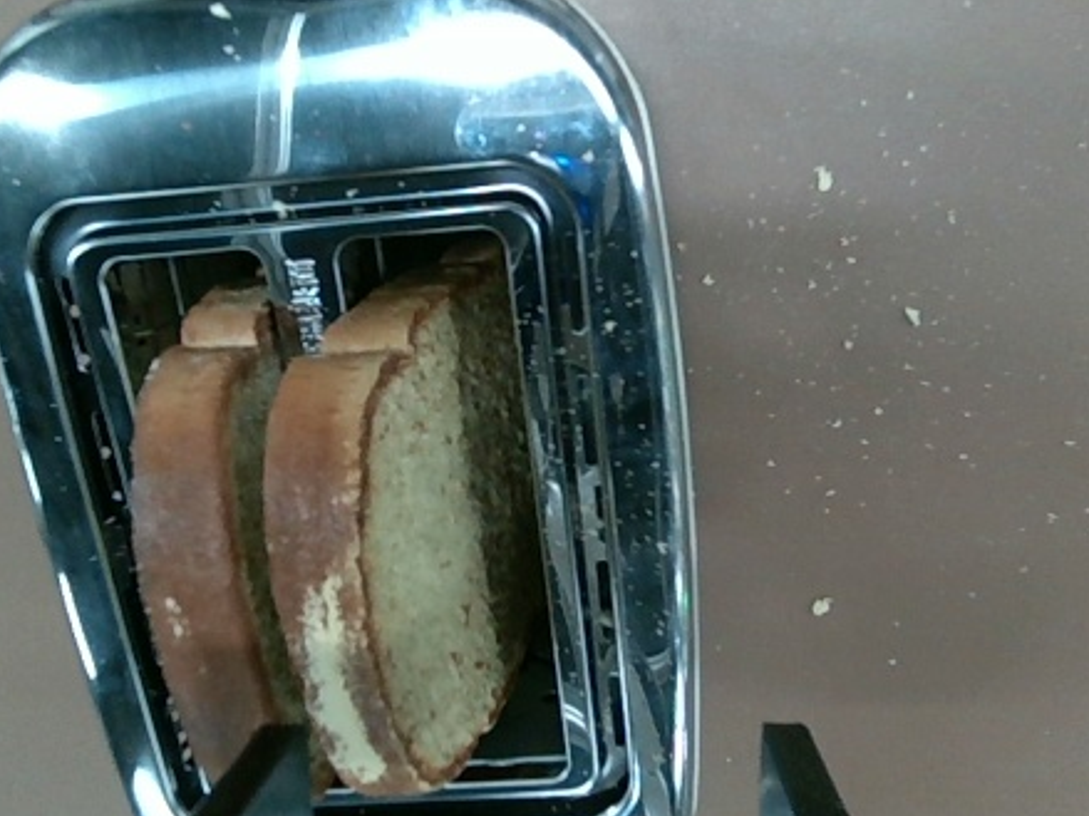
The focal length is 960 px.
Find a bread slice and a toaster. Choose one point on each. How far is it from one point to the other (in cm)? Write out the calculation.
Bread slice: pixel (398, 477), depth ~ 18.8 cm
Toaster: pixel (298, 125), depth ~ 19.2 cm
Difference across the image ~ 7.3 cm
Depth difference = 19.2 - 18.8 = 0.4 cm
Total distance = sqrt(difference across the image**2 + depth difference**2) = sqrt(7.3**2 + 0.4**2) = 7.3 cm
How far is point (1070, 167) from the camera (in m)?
0.366
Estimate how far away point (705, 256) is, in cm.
38.1
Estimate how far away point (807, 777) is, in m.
0.134
